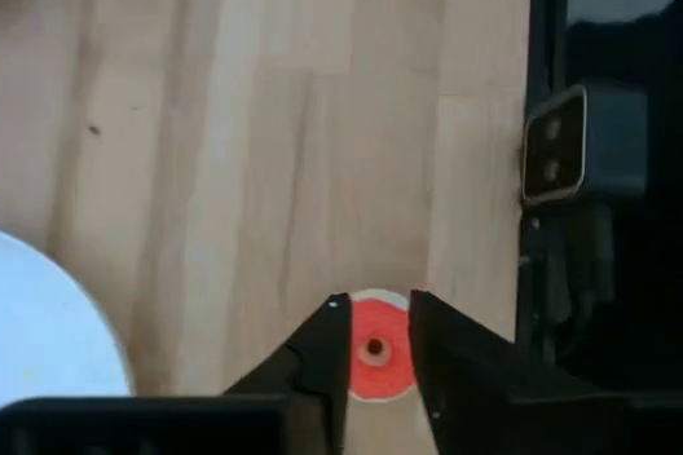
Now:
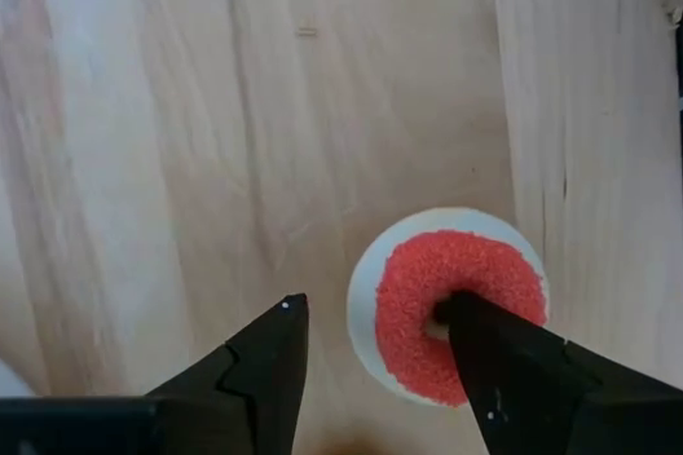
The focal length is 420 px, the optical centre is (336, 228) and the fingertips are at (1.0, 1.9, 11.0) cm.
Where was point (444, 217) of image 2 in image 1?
[383, 292]
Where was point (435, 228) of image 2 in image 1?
[377, 296]
